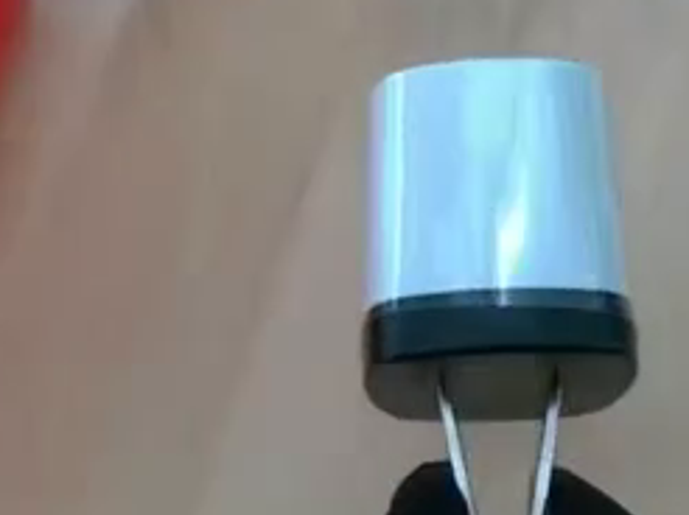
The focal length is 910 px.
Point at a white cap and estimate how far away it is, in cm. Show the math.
Location: (491, 152)
Edges: (370, 186), (607, 172)
Size in pixels = sqrt((607 - 370)^2 + (186 - 172)^2) = 237 px
Physical size: about 2.6 cm
Depth = focal length * physical size / size in pixels = 910 * 2.6 / 237 = 10.0 cm
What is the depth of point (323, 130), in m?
0.163
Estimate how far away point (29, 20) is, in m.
0.176
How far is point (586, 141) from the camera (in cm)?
10.1
